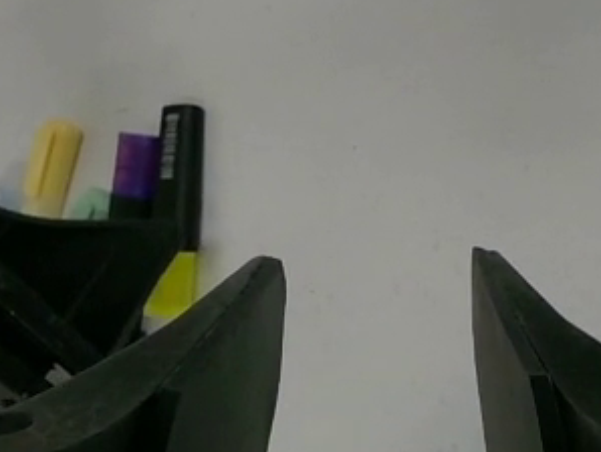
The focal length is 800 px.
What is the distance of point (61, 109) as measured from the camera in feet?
1.558

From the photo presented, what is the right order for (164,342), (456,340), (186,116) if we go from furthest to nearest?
(186,116)
(456,340)
(164,342)

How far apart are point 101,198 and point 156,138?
5.5 cm

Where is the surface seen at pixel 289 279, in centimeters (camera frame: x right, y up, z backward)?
(-0.4, -2.4, -36.9)

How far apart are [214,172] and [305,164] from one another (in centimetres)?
5.6

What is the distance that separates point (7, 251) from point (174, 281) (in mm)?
107

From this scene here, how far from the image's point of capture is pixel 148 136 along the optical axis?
413 millimetres

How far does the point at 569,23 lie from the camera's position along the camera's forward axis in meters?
0.291

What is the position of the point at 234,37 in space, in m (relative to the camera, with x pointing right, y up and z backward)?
(-0.032, 0.093, -0.395)

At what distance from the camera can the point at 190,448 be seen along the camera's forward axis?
86 mm

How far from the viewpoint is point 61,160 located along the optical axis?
457mm

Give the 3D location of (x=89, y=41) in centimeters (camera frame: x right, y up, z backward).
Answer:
(-11.8, 10.5, -46.3)

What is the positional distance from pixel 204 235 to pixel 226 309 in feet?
0.946

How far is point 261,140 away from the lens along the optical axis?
1.255 ft

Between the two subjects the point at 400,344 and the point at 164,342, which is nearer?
the point at 164,342

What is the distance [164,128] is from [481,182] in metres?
0.170

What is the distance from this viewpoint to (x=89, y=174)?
0.456 metres

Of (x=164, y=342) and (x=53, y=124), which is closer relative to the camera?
(x=164, y=342)

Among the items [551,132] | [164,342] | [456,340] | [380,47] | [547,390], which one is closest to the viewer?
[547,390]

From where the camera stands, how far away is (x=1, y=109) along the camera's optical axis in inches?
20.09

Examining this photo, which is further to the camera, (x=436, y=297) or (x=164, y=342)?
(x=436, y=297)

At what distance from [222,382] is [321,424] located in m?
0.266

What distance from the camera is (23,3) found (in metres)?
0.504
